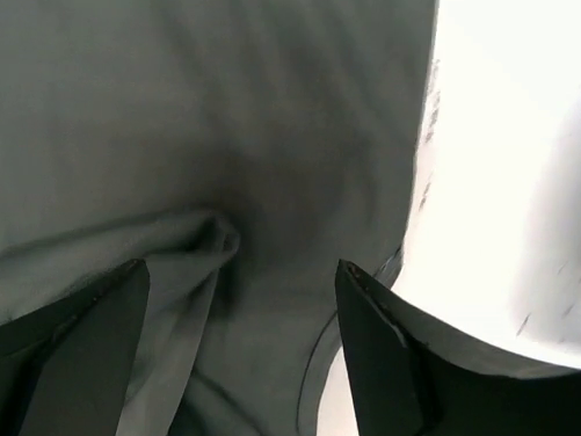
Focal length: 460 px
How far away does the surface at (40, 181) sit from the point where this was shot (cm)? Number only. 20.0
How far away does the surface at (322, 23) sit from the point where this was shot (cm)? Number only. 18.7
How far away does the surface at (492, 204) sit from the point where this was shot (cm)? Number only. 23.1
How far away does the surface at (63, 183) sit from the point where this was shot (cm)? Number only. 20.1
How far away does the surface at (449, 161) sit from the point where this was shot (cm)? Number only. 21.9
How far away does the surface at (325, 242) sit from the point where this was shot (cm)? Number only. 22.9
